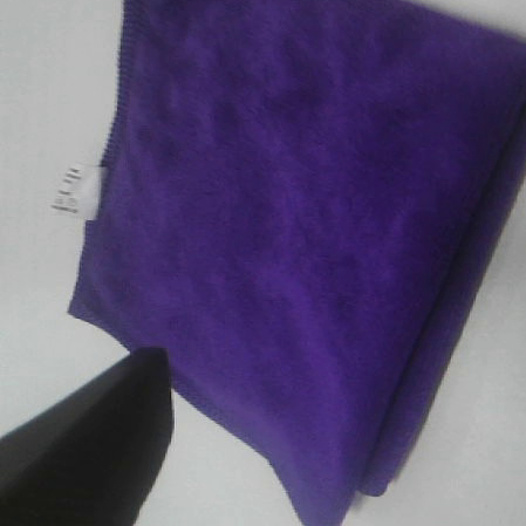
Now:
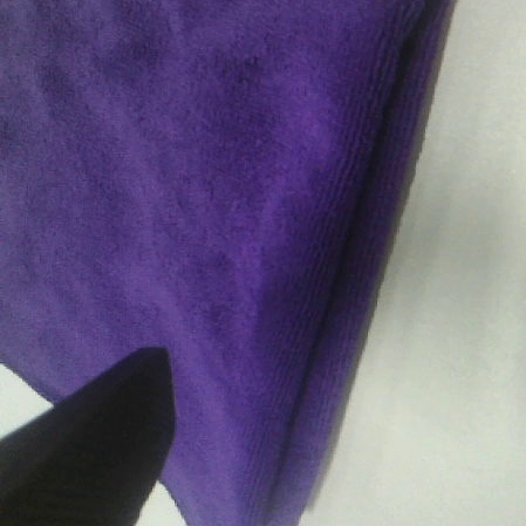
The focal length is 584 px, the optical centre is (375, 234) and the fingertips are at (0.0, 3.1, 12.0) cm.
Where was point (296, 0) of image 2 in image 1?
[444, 69]
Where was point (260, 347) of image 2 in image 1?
[379, 330]
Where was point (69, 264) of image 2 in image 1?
[210, 259]
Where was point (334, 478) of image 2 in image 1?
[423, 449]
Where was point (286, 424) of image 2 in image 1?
[390, 398]
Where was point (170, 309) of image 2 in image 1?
[298, 299]
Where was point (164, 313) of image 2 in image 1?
[290, 302]
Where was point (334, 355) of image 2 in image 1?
[436, 342]
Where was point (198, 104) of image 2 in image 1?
[351, 138]
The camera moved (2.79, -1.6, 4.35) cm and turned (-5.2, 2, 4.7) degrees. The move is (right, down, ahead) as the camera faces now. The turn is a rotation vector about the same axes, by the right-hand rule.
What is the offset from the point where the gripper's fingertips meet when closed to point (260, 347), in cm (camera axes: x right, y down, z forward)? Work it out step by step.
Match in image 1: (379, 330)
Lens distortion: small
Corrected for the turn = (379, 330) rotated by (5.2, -2, -4.7) degrees = (364, 276)
Disparity in x = 364 - 260 = 104 px
Pixels from centre = 364 - 375 = -11 px
Depth = (focal length * move right - pixels from centre * move ahead) / disparity = (584 * 2.79 - (-11) * 4.35) / 104 = (1629.36 - (-47.85)) / 104 = 1677.21 / 104 = 16.1 cm
Right of the camera = (x - centre x) * depth / focal length = (260 - 375) * 16.1 / 584 = -3.2 cm
Down from the camera = (y - centre y) * depth / focal length = (347 - 234) * 16.1 / 584 = 3.1 cm
From the fingertips = (right, down, depth) - fingertips = (-3.2, 3.1, 16.1) - (0.0, 3.1, 12.0) = (-3.2, 0.0, 4.1) cm
Between the fingers? no
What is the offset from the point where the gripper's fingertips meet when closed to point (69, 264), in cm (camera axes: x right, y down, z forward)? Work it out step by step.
Match in image 1: (210, 259)
Lens distortion: small
Corrected for the turn = (210, 259) rotated by (5.2, -2, -4.7) degrees = (188, 220)
Disparity in x = 188 - 69 = 119 px
Pixels from centre = 188 - 375 = -187 px
Depth = (focal length * move right - pixels from centre * move ahead) / disparity = (584 * 2.79 - (-187) * 4.35) / 119 = (1629.36 - (-813.45)) / 119 = 2442.81 / 119 = 20.5 cm
Right of the camera = (x - centre x) * depth / focal length = (69 - 375) * 20.5 / 584 = -10.7 cm
Down from the camera = (y - centre y) * depth / focal length = (264 - 234) * 20.5 / 584 = 1.1 cm
From the fingertips = (right, down, depth) - fingertips = (-10.7, 1.1, 20.5) - (0.0, 3.1, 12.0) = (-10.7, -2.0, 8.5) cm
Between the fingers? no
